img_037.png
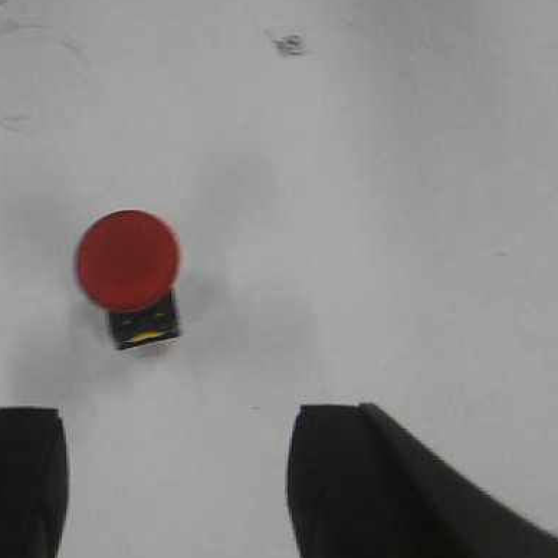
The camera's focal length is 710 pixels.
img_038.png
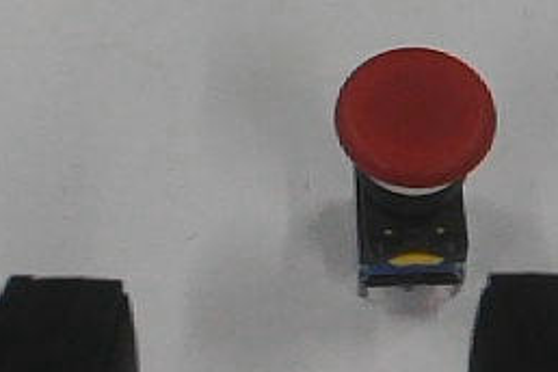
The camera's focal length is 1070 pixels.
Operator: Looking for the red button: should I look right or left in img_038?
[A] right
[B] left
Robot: [A]
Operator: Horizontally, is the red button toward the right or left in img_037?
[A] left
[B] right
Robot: [A]
